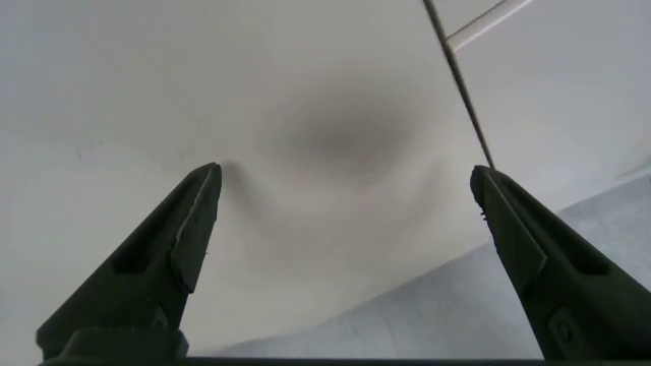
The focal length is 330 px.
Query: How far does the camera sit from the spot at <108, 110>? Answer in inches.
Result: 4.5 inches
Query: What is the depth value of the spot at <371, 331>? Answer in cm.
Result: 65.6 centimeters
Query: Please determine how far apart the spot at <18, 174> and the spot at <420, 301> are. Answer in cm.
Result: 61.4 centimeters
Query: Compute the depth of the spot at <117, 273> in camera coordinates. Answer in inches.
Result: 2.9 inches
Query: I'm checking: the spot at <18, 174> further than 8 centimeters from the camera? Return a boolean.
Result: true
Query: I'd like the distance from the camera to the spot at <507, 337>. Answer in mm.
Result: 533 millimeters
